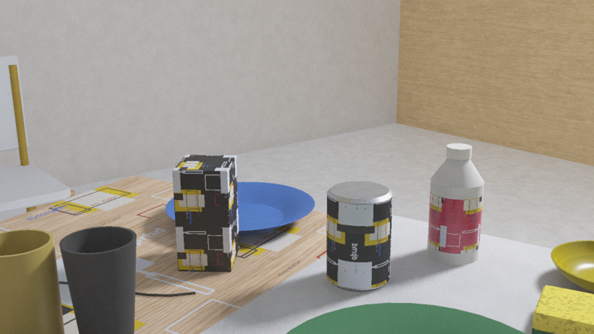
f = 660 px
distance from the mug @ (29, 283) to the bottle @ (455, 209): 47.8cm
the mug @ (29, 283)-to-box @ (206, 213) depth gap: 19.9cm
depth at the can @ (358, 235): 72.2cm
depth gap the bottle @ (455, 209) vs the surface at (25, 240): 16.6cm
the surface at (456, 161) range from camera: 79.6cm
